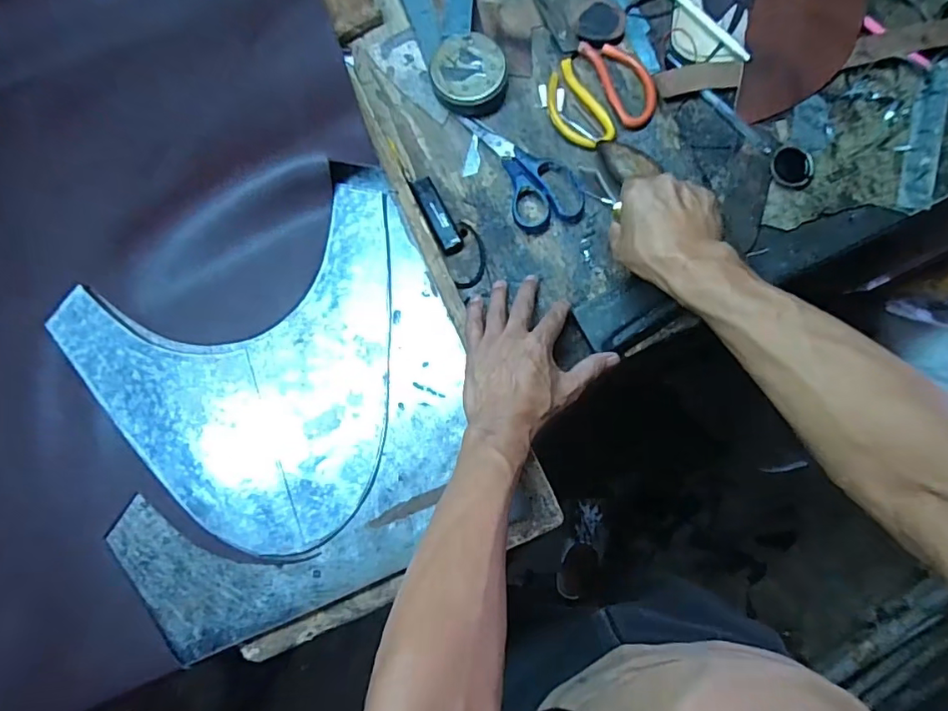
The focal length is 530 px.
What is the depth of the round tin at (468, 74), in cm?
53.5
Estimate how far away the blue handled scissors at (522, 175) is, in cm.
53.2
